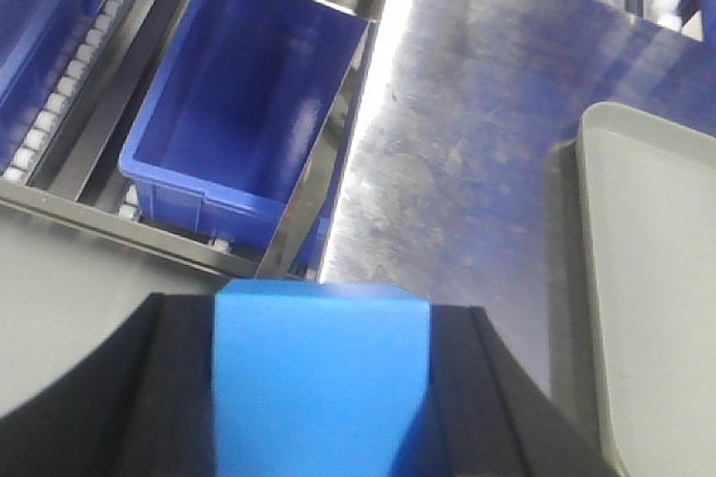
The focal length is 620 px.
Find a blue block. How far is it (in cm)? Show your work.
Location: (320, 365)
Edge pixels: (215, 398), (421, 401)
Apparent size = √((421 − 215)² + (401 − 398)²) = 206 px
Actual size ≈ 3.2 cm
Depth = focal length × actual size / apparent size = 620 × 3.2 / 206 = 9.6 cm
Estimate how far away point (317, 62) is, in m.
1.13
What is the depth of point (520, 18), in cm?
44.5
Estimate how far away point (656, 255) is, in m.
0.34
